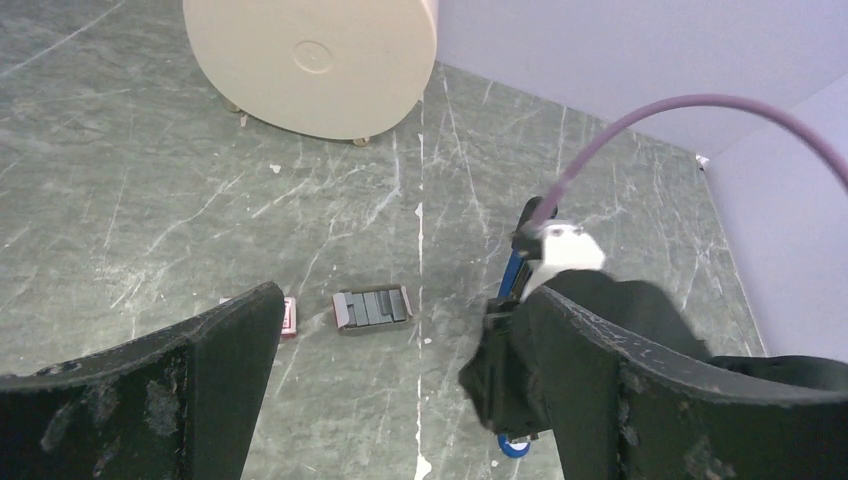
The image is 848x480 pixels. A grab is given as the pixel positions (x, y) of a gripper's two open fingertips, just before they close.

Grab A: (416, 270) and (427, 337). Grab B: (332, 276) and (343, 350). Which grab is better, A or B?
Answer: B

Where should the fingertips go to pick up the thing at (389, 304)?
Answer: [[337, 280], [348, 344]]

